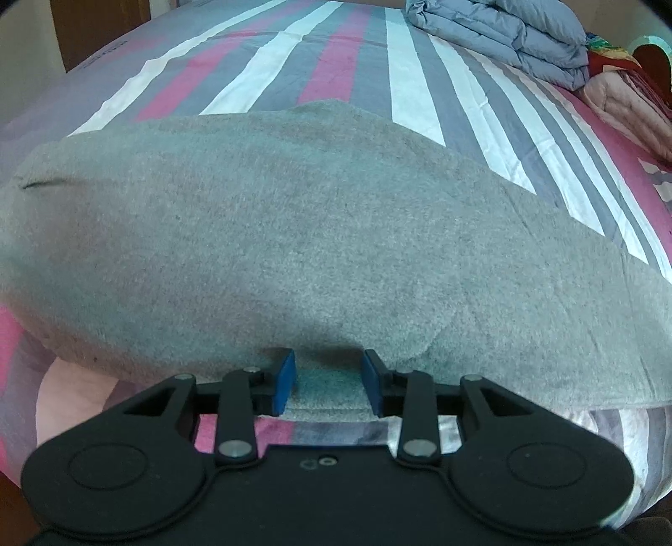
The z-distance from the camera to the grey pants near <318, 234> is 18.9 centimetres.
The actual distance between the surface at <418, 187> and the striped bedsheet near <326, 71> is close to 26.3 centimetres.
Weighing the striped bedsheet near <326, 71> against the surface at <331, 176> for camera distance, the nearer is the surface at <331, 176>.
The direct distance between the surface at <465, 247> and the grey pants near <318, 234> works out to 10.0 centimetres.
